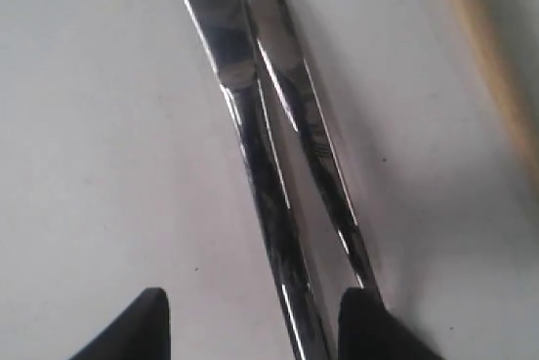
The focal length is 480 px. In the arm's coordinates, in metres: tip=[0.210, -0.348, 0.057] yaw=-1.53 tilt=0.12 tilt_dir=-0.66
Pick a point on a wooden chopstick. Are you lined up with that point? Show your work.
Wooden chopstick: at (514, 109)
Where the gripper would land: (248, 280)
Offset right in the picture ~ 0.072 m
Offset up in the picture ~ 0.050 m
Picture right, in the arm's axes = (cos(yaw), sin(yaw)) = (cos(-1.53), sin(-1.53)) = (0.041, -0.999)
Picture up, in the arm's axes = (-sin(yaw), cos(yaw)) = (0.999, 0.041)
Move = offset right * picture right + offset up * picture up = 0.072 * (0.041, -0.999) + 0.050 * (0.999, 0.041) = (0.053, -0.070) m
Target = tip + move = (0.210, -0.348) + (0.053, -0.070) = (0.263, -0.418) m
Length of the move = sqrt(0.053**2 + (-0.070)**2) = 0.088 m
Lined up (within 0.02 m)? 0.088 >= 0.02, so no
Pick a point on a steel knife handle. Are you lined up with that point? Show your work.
Steel knife handle: at (266, 197)
Where the gripper would land: (248, 280)
Offset right in the picture ~ 0.005 m
Offset up in the picture ~ 0.026 m
Picture right, in the arm's axes = (cos(yaw), sin(yaw)) = (cos(-1.53), sin(-1.53)) = (0.041, -0.999)
Picture up, in the arm's axes = (-sin(yaw), cos(yaw)) = (0.999, 0.041)
Move = offset right * picture right + offset up * picture up = 0.005 * (0.041, -0.999) + 0.026 * (0.999, 0.041) = (0.026, -0.004) m
Target = tip + move = (0.210, -0.348) + (0.026, -0.004) = (0.236, -0.352) m
Length of the move = sqrt(0.026**2 + (-0.004)**2) = 0.026 m
Lined up (within 0.02 m)? 0.026 >= 0.02, so no
